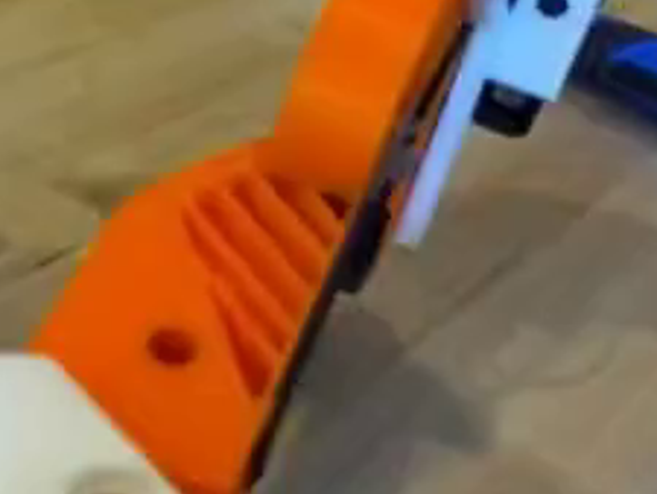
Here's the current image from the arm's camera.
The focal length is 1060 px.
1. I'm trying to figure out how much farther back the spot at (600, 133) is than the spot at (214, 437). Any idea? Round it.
~19 in
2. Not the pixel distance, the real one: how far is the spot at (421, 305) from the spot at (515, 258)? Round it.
~2 in
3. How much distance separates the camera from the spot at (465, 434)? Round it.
~15 in
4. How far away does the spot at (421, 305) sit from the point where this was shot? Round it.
~18 in
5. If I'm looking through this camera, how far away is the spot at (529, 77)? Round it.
~11 in
